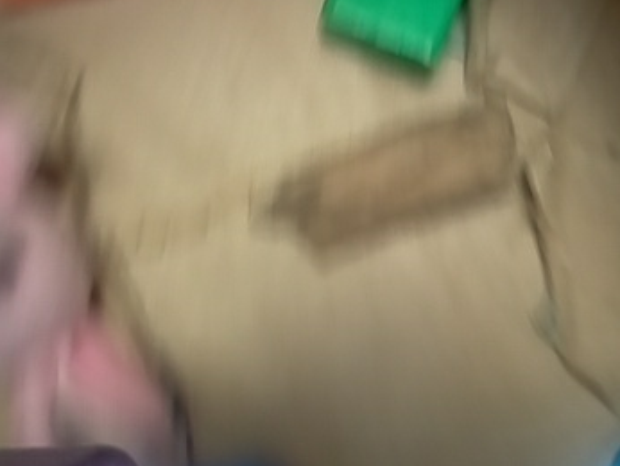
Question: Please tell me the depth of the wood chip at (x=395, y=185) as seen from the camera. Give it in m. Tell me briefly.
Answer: From the lens, the wood chip at (x=395, y=185) is about 0.160 meters away.

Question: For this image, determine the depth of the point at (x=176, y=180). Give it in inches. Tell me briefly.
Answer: The depth of the point at (x=176, y=180) is 6.4 inches.

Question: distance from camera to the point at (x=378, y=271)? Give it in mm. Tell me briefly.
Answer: The distance between the lens and the point at (x=378, y=271) is 159 millimeters.

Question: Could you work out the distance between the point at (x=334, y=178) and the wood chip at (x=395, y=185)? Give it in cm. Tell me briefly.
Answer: The point at (x=334, y=178) and the wood chip at (x=395, y=185) are 1.7 centimeters apart.

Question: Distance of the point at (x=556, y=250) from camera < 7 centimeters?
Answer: No.

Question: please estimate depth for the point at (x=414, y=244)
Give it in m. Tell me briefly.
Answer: The camera sees the point at (x=414, y=244) at a depth of 0.160 meters.

